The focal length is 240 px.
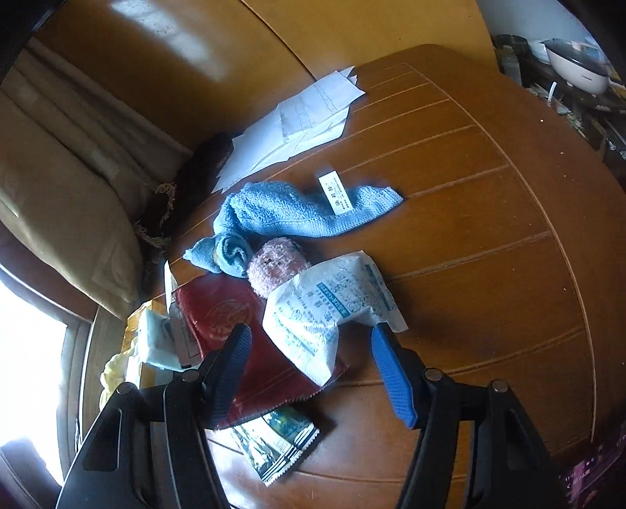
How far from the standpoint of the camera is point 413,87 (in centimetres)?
24.0

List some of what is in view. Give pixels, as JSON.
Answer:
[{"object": "red packet", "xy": [231, 325]}]

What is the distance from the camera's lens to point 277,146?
1.129 ft

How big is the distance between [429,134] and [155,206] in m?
0.550

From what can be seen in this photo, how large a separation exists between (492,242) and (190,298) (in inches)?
9.32

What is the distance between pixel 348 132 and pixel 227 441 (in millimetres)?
352

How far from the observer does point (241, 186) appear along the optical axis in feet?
1.182

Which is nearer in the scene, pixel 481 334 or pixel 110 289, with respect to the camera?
pixel 481 334

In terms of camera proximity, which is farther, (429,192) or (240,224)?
(240,224)

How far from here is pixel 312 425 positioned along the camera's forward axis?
4.82 inches

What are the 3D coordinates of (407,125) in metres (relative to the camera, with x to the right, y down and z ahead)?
(0.101, -0.146, 0.210)

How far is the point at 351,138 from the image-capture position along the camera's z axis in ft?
0.825

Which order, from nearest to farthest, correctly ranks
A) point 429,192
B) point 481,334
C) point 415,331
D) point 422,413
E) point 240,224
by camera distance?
point 422,413, point 481,334, point 415,331, point 429,192, point 240,224

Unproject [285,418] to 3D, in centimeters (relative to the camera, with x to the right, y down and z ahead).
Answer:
(-1.7, 9.8, 12.9)

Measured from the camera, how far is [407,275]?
14.6 centimetres

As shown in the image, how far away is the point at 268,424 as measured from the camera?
131mm

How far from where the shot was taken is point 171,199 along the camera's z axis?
46.2cm
